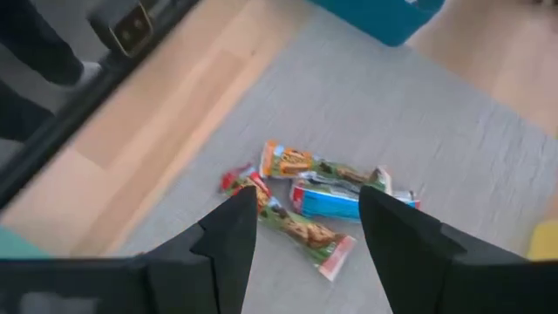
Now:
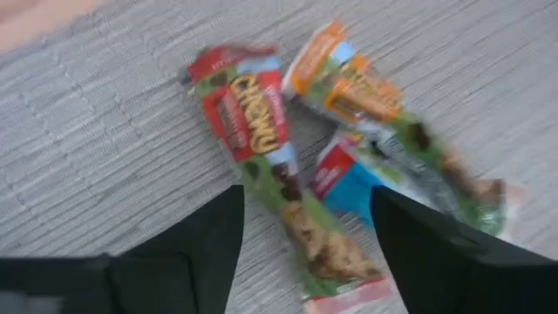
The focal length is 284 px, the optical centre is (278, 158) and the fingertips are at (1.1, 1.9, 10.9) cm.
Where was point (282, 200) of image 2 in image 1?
[281, 219]
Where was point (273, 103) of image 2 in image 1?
[260, 183]
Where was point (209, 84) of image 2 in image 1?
[231, 188]
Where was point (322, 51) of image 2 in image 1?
[270, 153]
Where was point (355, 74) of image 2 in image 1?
[288, 156]
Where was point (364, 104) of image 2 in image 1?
[296, 166]
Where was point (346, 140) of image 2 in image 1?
[298, 184]
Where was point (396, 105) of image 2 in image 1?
[310, 160]
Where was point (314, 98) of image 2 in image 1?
[276, 174]
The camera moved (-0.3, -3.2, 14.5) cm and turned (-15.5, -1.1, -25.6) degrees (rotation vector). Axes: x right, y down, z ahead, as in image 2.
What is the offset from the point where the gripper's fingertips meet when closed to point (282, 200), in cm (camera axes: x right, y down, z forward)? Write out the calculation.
In image 1: (281, 219)
Lens distortion: small
With the camera's turn undone = (281, 219) rotated by (15.5, 1.1, 25.6) degrees = (277, 140)
Parallax in y = 140 - 200 = -60 px
Pixels from centre = 140 - 158 = -18 px
Depth = (focal length * move down - pixels from centre * move ahead) / parallax = (284 * (-3.2) - (-18) * 14.5) / (-60) = (-908.8 - (-261)) / (-60) = -647.8 / (-60) = 10.8 cm
Right of the camera = (x - centre x) * depth / focal length = (282 - 278) * 10.8 / 284 = 0.2 cm
Down from the camera = (y - centre y) * depth / focal length = (200 - 158) * 10.8 / 284 = 1.6 cm
Offset = (right, down, depth) - fingertips = (0.2, 1.6, 10.8) - (1.1, 1.9, 10.9) = (-0.9, -0.3, -0.1) cm
Would the fingertips close on that exact spot? yes
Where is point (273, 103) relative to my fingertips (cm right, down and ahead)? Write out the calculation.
In image 1: (260, 183)
Lens distortion: small
With the camera's turn undone = (260, 183) rotated by (15.5, 1.1, 25.6) degrees = (273, 99)
Parallax in y = 99 - 103 = -4 px, too small to triangulate
Depth by eye ≈ 11.2 cm
Right of the camera = (x - centre x) * depth / focal length = (273 - 278) * 11.2 / 284 = -0.2 cm
Down from the camera = (y - centre y) * depth / focal length = (103 - 158) * 11.2 / 284 = -2.2 cm
Offset = (right, down, depth) - fingertips = (-0.2, -2.2, 11.2) - (1.1, 1.9, 10.9) = (-1.3, -4.1, 0.3) cm
Would the fingertips close on that exact spot? no
